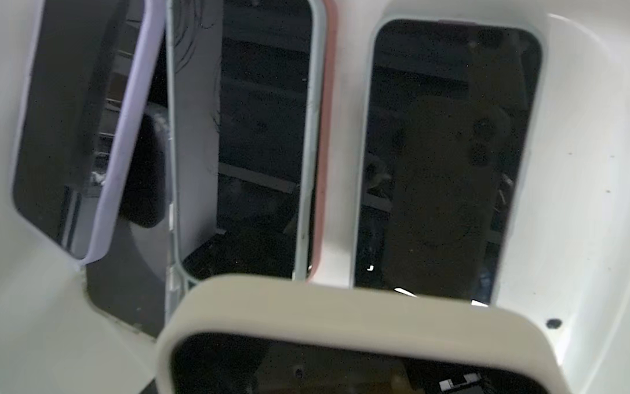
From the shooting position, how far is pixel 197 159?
0.664 feet

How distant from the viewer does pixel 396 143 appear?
178 millimetres

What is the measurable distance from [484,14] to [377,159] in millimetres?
75

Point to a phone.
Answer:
(359, 324)

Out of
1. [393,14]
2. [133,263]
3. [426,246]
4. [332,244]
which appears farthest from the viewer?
[133,263]

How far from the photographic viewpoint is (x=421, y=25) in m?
0.157

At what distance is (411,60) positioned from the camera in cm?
16.3

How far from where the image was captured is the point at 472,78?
0.507 ft

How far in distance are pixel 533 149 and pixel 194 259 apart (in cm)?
18.2

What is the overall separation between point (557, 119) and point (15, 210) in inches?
11.86

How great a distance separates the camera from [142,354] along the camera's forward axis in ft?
0.930

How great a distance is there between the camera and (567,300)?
18.0 cm

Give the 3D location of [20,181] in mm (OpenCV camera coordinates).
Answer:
(-172, -10, 247)

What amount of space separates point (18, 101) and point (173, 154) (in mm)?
114

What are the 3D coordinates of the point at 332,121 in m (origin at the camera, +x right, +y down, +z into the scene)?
(0.010, -0.037, 0.199)

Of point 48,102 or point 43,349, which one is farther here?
point 43,349

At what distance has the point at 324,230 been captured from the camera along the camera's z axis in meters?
0.221

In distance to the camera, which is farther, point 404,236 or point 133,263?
point 133,263
